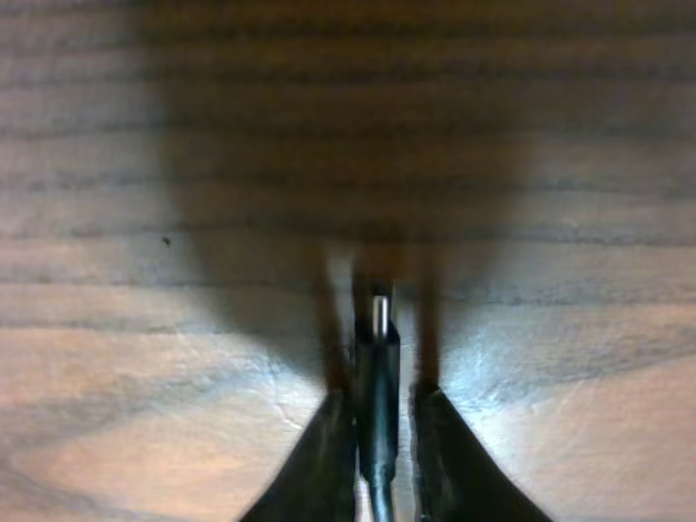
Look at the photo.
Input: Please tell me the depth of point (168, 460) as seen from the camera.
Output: Looks like 0.109 m.
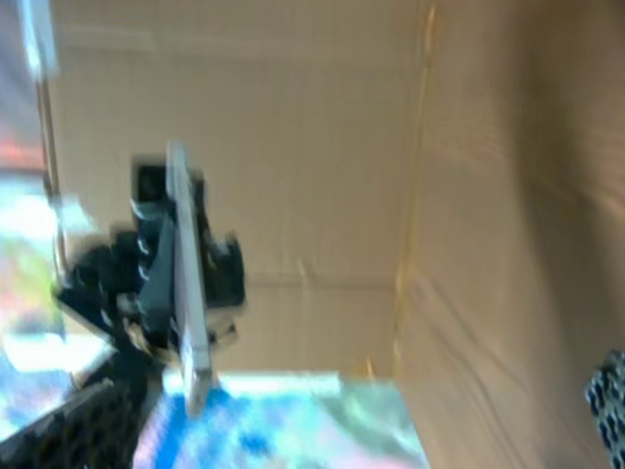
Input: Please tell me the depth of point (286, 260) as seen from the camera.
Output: Looks like 0.834 m.
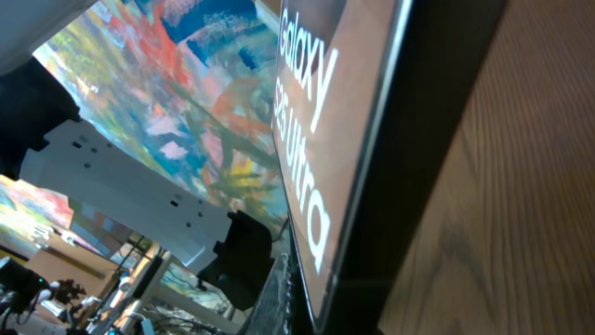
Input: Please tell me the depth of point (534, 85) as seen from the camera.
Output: Looks like 0.345 m.
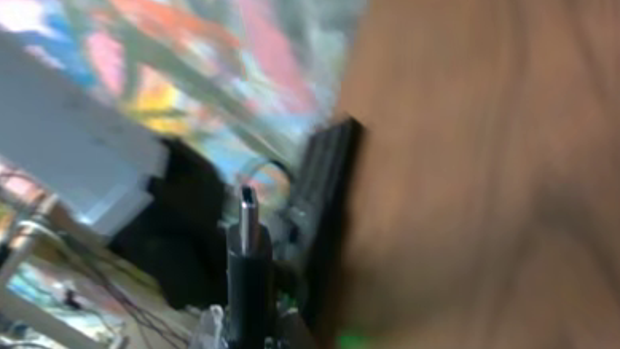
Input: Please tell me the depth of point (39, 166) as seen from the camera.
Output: Looks like 0.271 m.
